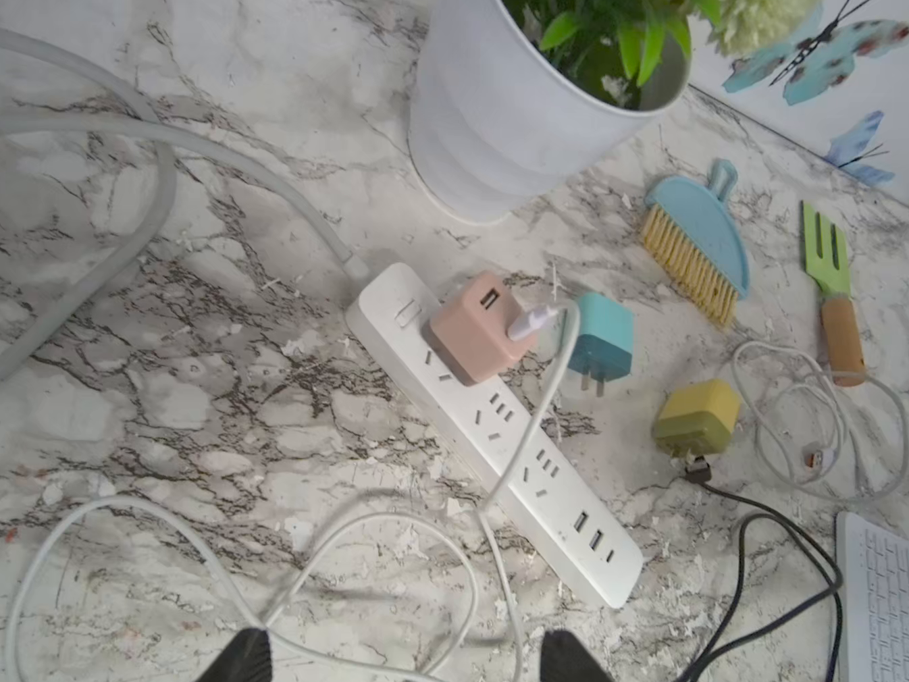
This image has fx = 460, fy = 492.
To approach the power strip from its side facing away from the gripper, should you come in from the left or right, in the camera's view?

right

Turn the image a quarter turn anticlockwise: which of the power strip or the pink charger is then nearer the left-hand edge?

the pink charger

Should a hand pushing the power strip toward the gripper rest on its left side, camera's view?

no

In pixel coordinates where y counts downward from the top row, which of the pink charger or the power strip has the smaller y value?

the pink charger

